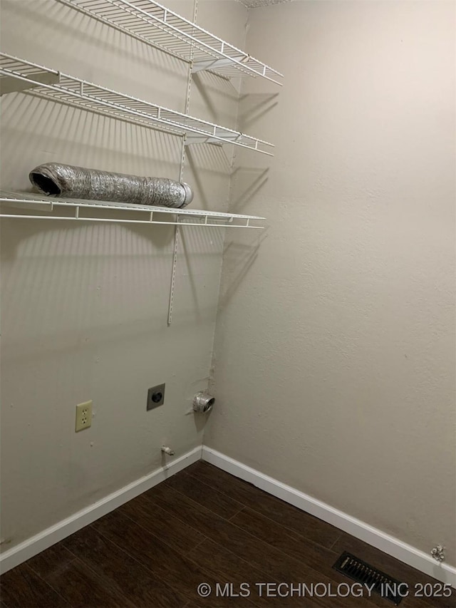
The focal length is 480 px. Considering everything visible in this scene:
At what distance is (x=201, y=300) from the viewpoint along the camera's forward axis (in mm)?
2125

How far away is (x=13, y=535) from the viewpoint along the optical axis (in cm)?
154

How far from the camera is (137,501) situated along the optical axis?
1.93m

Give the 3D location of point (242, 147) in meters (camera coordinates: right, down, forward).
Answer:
(0.06, -0.68, 2.09)

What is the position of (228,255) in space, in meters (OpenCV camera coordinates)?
(0.00, -0.22, 2.17)

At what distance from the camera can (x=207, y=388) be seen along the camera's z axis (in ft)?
7.52

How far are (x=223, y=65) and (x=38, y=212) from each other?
88 cm

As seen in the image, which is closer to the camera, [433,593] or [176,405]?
[433,593]

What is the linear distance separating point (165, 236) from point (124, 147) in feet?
1.24

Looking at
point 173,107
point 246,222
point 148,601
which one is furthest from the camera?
point 246,222

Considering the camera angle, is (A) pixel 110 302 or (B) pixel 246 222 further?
(B) pixel 246 222

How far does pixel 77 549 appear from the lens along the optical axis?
1.64m

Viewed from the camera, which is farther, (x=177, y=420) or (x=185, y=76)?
(x=177, y=420)

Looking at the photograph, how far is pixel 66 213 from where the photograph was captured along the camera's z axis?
4.83ft

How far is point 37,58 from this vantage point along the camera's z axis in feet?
4.33

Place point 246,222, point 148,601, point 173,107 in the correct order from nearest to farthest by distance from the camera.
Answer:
1. point 148,601
2. point 173,107
3. point 246,222

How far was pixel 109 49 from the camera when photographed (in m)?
1.50

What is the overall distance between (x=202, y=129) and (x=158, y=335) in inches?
32.9

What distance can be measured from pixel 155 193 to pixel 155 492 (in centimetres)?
124

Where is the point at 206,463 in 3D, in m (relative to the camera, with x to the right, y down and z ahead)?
(-0.10, 0.76, 2.29)

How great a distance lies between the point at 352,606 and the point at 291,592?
0.66 feet

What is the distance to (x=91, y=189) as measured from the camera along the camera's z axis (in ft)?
4.58

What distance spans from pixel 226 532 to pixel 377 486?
0.61 metres
